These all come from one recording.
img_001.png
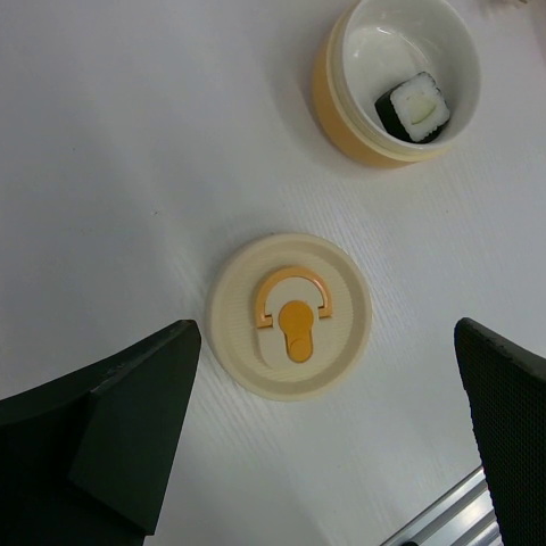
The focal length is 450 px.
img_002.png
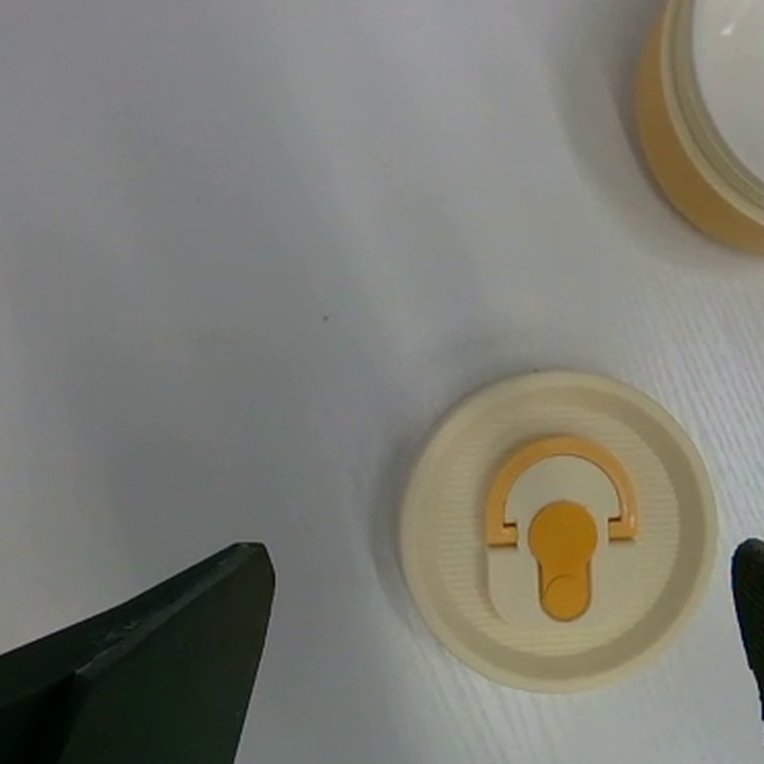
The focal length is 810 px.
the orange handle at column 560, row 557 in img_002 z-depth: 28.3 cm
